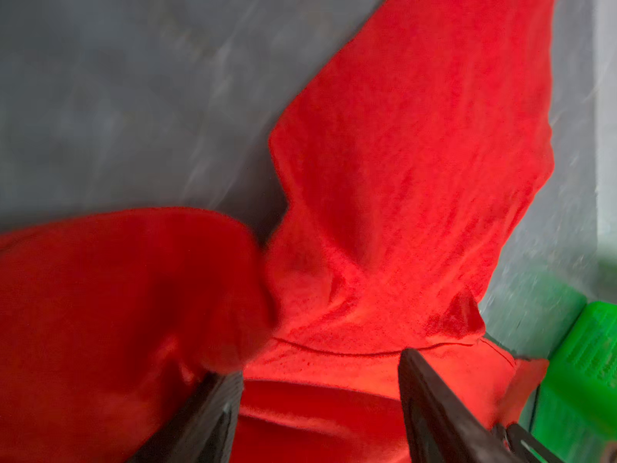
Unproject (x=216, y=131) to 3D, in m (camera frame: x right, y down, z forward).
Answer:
(-0.025, -0.026, 0.072)

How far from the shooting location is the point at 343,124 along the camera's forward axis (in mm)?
87

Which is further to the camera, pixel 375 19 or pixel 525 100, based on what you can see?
pixel 525 100

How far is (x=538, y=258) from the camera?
0.238 meters

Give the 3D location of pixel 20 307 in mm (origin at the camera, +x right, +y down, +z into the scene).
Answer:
(-65, 16, 62)

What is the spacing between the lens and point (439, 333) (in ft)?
0.552

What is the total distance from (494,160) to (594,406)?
45.4cm

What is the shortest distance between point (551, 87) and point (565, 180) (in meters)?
0.107

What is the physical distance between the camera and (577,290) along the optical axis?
38.2cm

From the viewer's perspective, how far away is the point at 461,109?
4.35 inches

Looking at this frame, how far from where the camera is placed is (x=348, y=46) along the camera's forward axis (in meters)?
0.080

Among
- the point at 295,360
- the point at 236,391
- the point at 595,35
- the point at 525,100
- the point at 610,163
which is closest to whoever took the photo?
the point at 236,391

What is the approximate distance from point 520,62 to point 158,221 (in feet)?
0.573

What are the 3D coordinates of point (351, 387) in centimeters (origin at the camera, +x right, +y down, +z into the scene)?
(2.2, 7.4, 13.5)

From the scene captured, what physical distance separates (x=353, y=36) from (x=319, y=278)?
0.078 m

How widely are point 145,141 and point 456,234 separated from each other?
143 millimetres

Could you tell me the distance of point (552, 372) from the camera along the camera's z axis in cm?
40.7

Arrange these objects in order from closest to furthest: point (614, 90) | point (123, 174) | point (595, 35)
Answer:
point (123, 174), point (595, 35), point (614, 90)

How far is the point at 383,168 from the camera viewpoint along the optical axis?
0.327ft

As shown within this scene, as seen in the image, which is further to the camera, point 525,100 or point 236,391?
point 525,100

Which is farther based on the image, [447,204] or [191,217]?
[447,204]

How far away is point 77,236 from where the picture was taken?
0.208 ft

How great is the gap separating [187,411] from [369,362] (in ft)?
0.306
